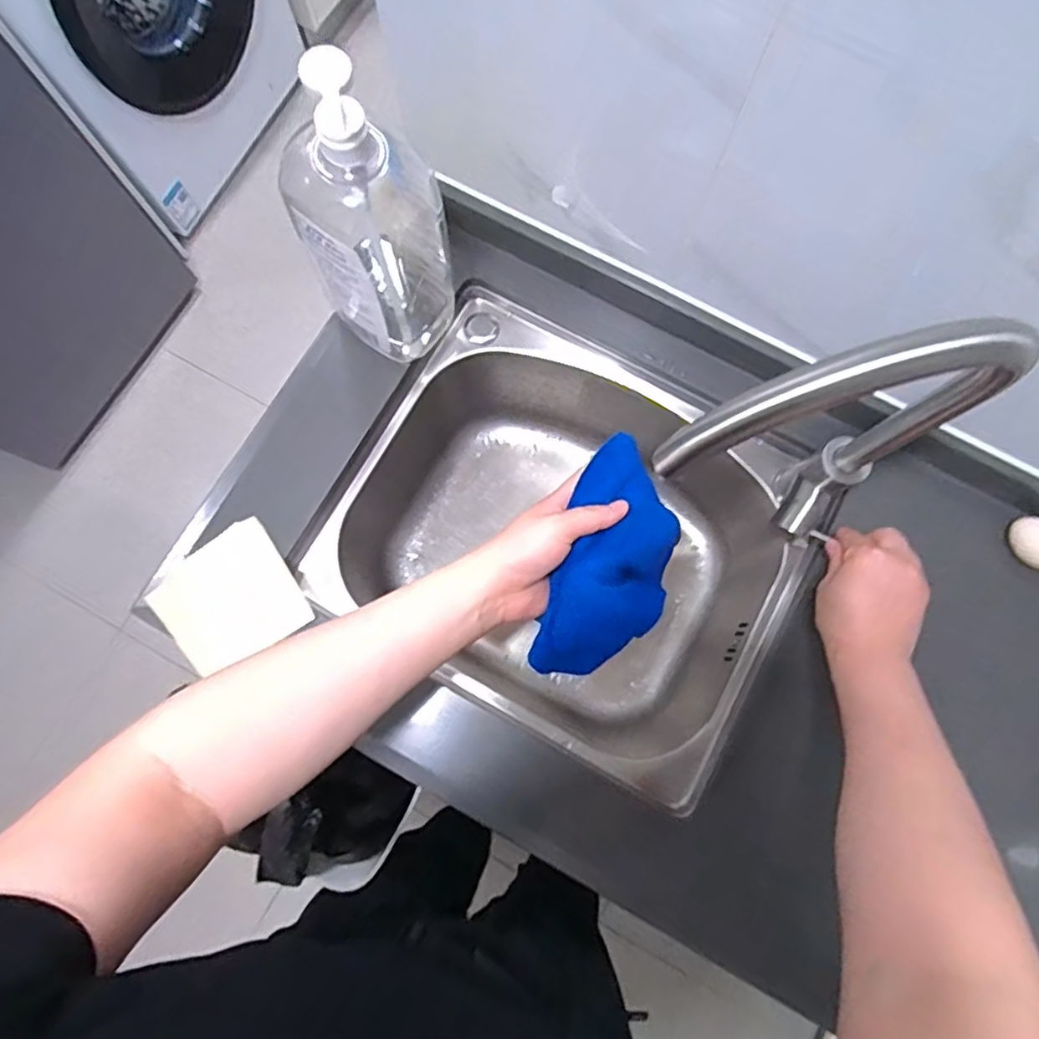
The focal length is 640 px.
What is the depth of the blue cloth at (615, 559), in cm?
49.0
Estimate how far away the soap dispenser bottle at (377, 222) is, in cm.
52.0
